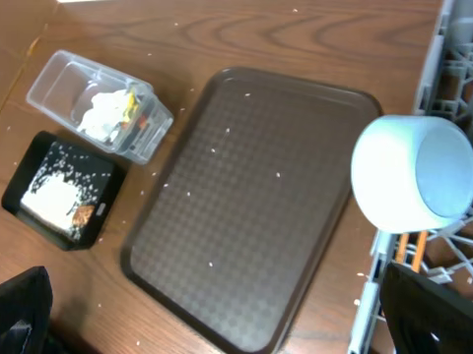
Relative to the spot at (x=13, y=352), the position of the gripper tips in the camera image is higher.
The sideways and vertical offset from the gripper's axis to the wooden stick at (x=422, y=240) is 23.0cm right and 14.6cm down.
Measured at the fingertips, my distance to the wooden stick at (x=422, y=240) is 35.5cm.
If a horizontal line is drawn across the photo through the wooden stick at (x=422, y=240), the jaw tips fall below it.
